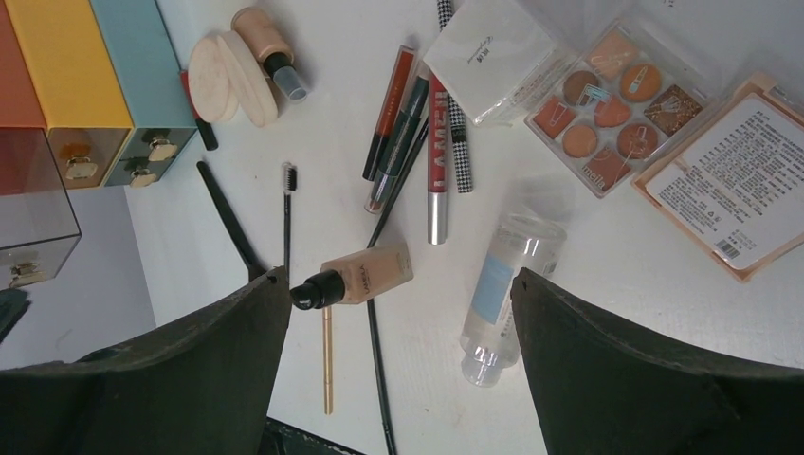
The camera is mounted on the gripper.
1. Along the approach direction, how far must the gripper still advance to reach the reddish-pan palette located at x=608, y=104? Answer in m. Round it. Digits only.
0.10
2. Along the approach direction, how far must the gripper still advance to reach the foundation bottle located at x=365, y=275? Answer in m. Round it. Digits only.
0.08
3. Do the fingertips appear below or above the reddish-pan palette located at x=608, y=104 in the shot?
below
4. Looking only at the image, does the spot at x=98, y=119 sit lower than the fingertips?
no
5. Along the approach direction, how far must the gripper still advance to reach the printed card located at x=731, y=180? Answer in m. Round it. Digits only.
0.05
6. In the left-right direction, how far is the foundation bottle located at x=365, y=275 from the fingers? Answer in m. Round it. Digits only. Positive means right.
-0.03
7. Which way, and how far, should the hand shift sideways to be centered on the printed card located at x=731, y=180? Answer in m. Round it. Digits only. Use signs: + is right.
0.15
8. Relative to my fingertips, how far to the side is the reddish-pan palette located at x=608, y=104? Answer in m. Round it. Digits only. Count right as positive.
0.11
